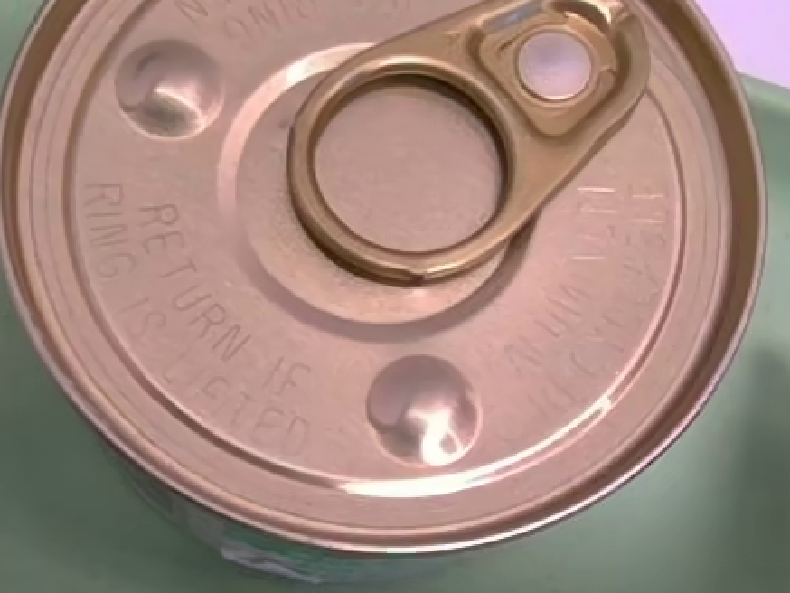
### is the gold pull-tab lid over 0.3 in wide
(Y/N)
Y

